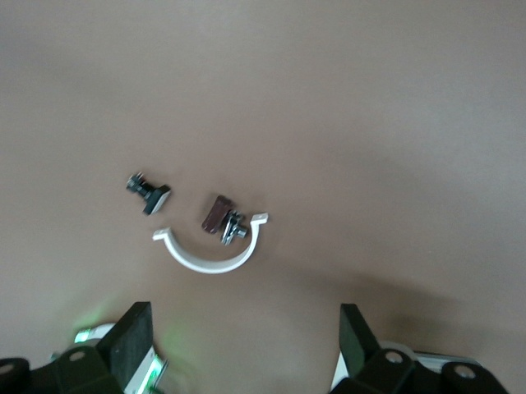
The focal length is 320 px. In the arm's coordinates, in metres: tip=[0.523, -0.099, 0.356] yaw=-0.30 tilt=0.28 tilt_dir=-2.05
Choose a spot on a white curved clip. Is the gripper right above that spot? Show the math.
White curved clip: at (201, 266)
Spot straight below the gripper: (269, 158)
Error right in the image ≈ -0.123 m
Error up in the image ≈ -0.191 m
Image right, in the arm's axes = (cos(yaw), sin(yaw)) = (cos(-0.30), sin(-0.30)) = (0.955, -0.296)
Image up, in the arm's axes = (-sin(yaw), cos(yaw)) = (0.296, 0.955)
Move = error right × image right + error up × image up = -0.123 × (0.955, -0.296) + (-0.191) × (0.296, 0.955) = (-0.174, -0.146) m
Target = tip + move = (0.523, -0.099) + (-0.174, -0.146) = (0.349, -0.245) m
Distance to move = √((-0.174)² + (-0.146)²) = 0.227 m
Lined up (within 0.02 m)? 0.227 ≥ 0.02, so no
